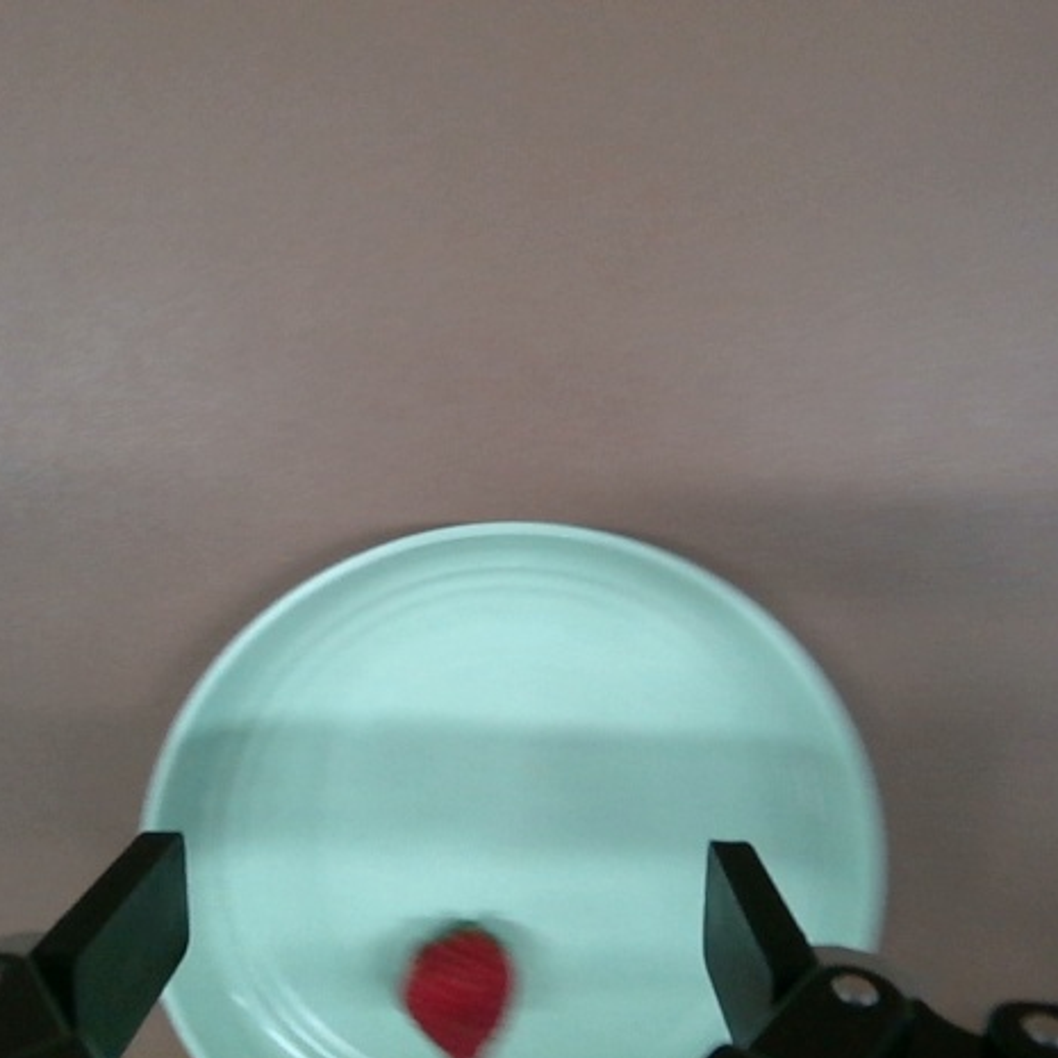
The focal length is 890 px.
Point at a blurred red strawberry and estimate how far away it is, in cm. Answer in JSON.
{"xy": [458, 995], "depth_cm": 23.7}
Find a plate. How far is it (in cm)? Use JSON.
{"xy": [519, 681], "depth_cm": 24.9}
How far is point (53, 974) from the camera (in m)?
0.114
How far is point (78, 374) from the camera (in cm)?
24.3
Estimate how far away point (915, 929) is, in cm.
26.3
